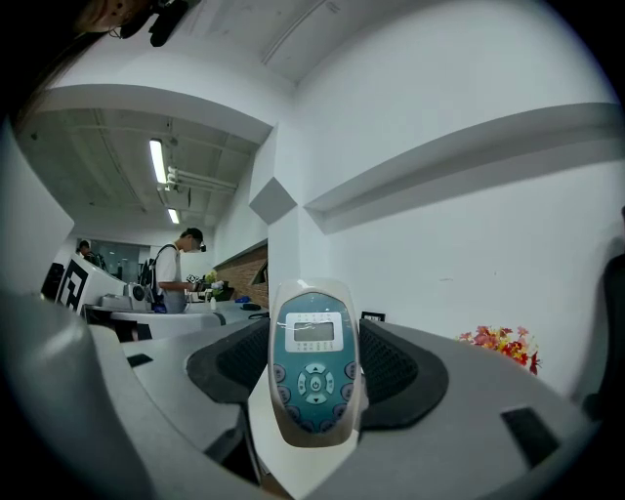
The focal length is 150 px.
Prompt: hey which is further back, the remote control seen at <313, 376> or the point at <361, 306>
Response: the point at <361, 306>

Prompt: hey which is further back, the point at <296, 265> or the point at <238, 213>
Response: the point at <238, 213>

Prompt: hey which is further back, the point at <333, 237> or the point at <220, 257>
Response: the point at <220, 257>

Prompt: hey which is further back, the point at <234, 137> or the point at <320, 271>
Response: the point at <234, 137>

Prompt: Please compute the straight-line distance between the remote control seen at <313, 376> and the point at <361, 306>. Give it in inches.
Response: approximately 26.6 inches

